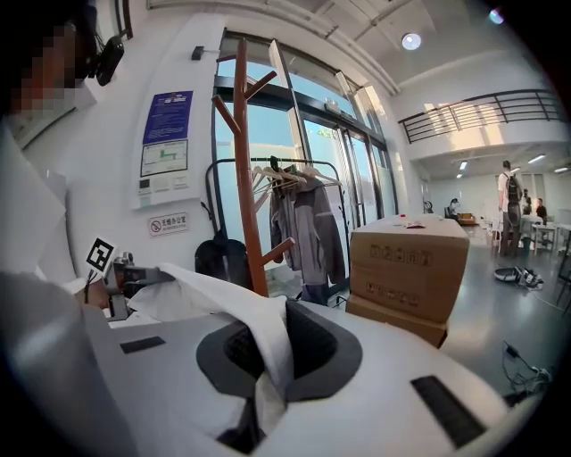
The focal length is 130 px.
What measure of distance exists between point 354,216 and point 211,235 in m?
1.85

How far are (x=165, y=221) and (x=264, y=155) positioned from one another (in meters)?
1.06

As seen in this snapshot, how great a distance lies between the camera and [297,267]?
1010 millimetres

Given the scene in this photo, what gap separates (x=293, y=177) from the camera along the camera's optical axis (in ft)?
2.45

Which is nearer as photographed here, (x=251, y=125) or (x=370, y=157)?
(x=251, y=125)

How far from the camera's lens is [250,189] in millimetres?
261

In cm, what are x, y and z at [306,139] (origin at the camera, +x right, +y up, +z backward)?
(23.2, 106.1, -136.5)

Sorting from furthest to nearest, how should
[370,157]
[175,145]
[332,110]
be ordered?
[370,157] > [332,110] > [175,145]

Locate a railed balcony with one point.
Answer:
(482, 105)

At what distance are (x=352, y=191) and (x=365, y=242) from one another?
1.70 metres

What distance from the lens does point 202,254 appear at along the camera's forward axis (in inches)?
23.80

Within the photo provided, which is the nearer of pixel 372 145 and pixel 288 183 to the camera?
pixel 288 183

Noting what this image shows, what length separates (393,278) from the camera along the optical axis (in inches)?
13.15

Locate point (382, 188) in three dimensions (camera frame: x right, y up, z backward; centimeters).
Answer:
(197.3, 88.0, -235.3)

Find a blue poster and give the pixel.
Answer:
(168, 115)

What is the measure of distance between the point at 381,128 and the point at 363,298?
4.13 metres

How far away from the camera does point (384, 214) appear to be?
2.32 metres

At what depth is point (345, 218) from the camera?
114.8cm

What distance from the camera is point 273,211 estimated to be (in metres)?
1.03
